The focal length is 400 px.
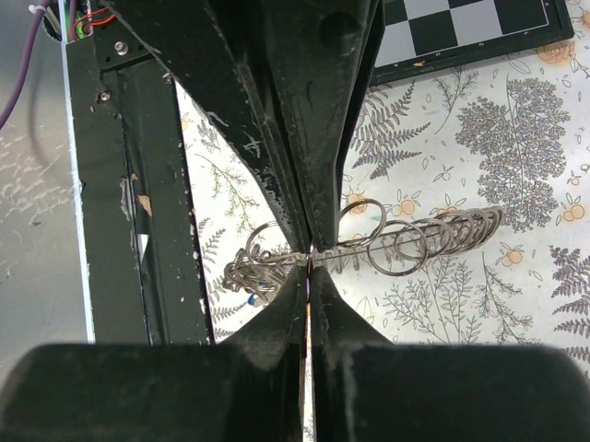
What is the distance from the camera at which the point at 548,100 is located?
324 mm

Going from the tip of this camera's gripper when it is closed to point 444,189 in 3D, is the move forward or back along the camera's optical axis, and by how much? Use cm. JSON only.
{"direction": "forward", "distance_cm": 18.6}

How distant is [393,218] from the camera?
1.125 feet

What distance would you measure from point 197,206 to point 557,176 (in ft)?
1.044

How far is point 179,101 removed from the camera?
1.359ft

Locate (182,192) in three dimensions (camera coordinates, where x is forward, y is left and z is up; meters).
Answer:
(0.397, 0.110, 0.028)

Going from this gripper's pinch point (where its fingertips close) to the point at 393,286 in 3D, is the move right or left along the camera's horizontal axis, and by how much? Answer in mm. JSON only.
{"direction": "right", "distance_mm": 78}

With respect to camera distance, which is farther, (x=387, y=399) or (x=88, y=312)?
(x=88, y=312)

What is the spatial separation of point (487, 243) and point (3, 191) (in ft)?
1.653

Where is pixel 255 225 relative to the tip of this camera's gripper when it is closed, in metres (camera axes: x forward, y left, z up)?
(0.225, 0.042, 0.016)

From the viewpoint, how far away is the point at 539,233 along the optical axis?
0.311 meters

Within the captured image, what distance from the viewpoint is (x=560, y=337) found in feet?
0.974

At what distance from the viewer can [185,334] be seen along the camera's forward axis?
0.375m

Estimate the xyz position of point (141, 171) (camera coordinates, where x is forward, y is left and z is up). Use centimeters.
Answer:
(41.3, 15.6, 5.0)

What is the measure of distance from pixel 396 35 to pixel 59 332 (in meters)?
0.432

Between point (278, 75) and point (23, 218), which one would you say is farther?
point (23, 218)

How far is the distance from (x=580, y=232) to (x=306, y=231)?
0.284m

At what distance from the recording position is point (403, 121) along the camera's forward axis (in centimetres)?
35.3

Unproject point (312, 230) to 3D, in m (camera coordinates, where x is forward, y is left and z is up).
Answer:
(0.127, -0.006, -0.003)

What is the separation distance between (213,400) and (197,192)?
376 mm

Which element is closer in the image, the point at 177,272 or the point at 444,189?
the point at 444,189

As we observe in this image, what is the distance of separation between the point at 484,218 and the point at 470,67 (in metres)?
0.136

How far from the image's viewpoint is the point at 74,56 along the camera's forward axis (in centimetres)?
45.5

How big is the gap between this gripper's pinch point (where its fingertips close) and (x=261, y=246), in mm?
223

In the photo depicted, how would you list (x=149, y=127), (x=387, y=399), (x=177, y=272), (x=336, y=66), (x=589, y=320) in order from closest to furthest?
(x=387, y=399) → (x=336, y=66) → (x=589, y=320) → (x=177, y=272) → (x=149, y=127)

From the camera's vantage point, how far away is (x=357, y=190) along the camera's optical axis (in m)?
0.354

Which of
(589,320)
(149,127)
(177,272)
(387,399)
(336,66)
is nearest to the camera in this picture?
(387,399)
